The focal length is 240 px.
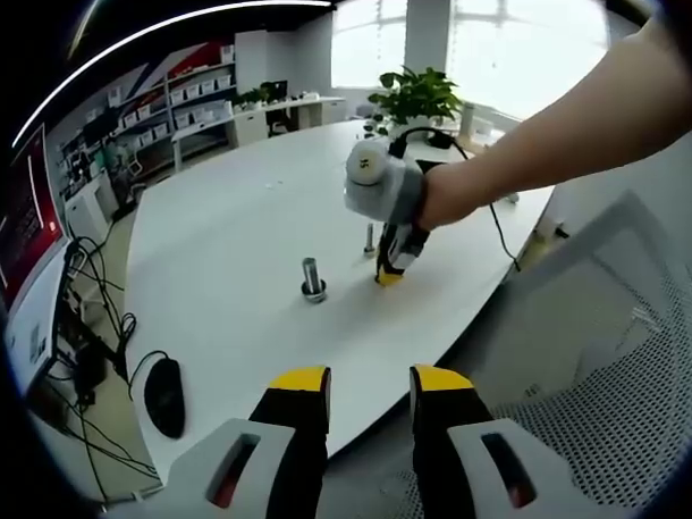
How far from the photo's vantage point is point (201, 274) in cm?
39.1

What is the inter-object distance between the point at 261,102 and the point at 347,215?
345.9cm

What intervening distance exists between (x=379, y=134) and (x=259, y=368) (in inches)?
36.19

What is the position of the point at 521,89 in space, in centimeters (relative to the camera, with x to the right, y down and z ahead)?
(178.1, -181.8, 152.3)

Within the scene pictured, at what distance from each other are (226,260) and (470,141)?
1265mm

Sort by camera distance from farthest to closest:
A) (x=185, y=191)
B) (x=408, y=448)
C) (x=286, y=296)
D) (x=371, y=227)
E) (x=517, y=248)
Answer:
(x=185, y=191)
(x=517, y=248)
(x=371, y=227)
(x=286, y=296)
(x=408, y=448)

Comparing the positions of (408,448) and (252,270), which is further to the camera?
(252,270)

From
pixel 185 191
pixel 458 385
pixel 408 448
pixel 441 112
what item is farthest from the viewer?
pixel 441 112

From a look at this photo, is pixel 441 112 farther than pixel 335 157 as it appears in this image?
Yes

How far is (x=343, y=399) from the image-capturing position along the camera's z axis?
0.239 meters

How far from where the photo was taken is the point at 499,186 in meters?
0.191

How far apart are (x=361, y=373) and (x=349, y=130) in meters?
1.196

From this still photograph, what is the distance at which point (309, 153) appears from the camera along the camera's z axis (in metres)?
0.842

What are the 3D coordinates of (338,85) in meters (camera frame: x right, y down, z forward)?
(-0.213, -3.246, 3.655)

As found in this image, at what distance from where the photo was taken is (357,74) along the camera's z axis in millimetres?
3217

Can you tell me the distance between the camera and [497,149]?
0.182m

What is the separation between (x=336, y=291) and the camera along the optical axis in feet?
1.166

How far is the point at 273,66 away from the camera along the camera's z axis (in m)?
4.024

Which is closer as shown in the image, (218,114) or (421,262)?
(421,262)

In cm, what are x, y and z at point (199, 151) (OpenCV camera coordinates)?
(-318.9, -227.5, 406.3)

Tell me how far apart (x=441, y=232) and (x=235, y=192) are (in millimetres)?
563

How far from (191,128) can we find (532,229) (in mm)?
3614

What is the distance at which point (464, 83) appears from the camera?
1.979m
